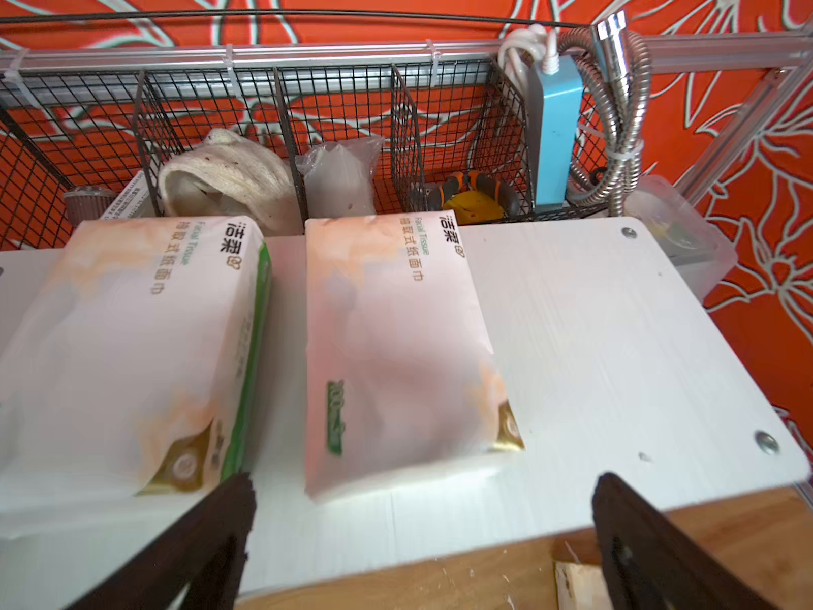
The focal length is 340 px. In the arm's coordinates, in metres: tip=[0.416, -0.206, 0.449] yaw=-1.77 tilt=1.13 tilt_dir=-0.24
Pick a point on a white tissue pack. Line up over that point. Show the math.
White tissue pack: at (411, 418)
Spot straight below the gripper: (401, 526)
Offset right in the image: about -0.001 m
Offset up in the image: about 0.028 m
Image right, in the arm's axes = (cos(yaw), sin(yaw)) = (cos(-1.77), sin(-1.77)) = (-0.198, -0.980)
Image up, in the arm's axes = (-sin(yaw), cos(yaw)) = (0.980, -0.198)
Move = offset right * image right + offset up * image up = -0.001 * (-0.198, -0.980) + 0.028 * (0.980, -0.198) = (0.028, -0.005) m
Goal = tip + move = (0.416, -0.206) + (0.028, -0.005) = (0.444, -0.211) m
Length of the move = sqrt(0.028^2 + (-0.005)^2) = 0.028 m
Lined up before moving (within 0.02 m)? 0.028 >= 0.02, so no
